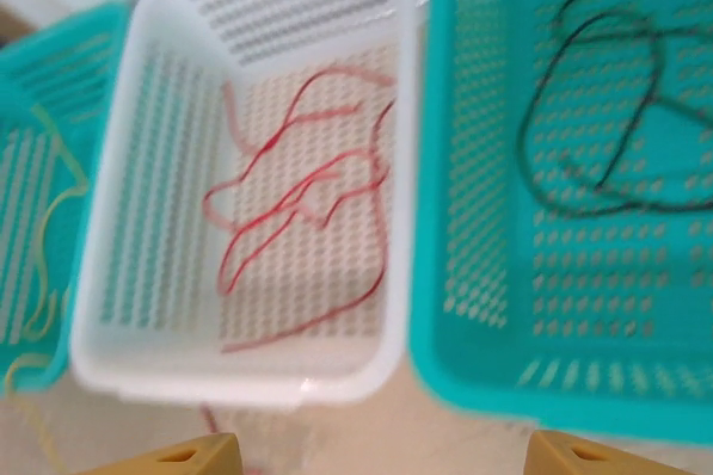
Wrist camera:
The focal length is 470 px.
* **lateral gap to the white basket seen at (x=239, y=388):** 8.3 cm to the left
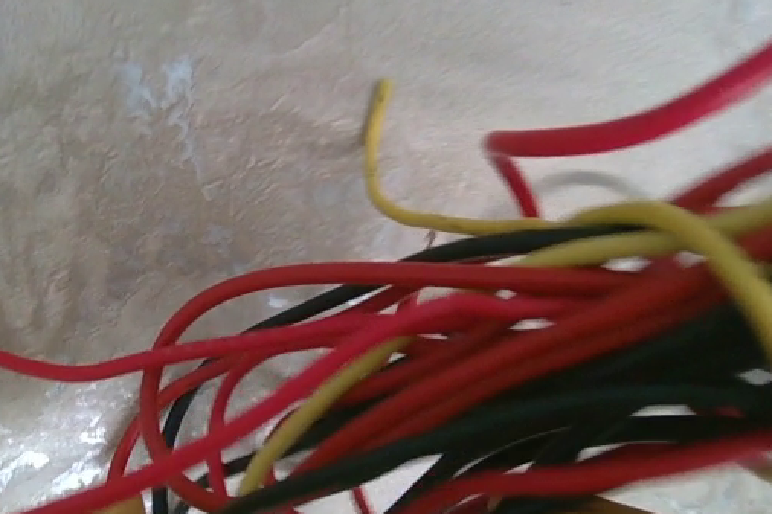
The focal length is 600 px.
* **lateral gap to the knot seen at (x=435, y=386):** 1.4 cm to the right
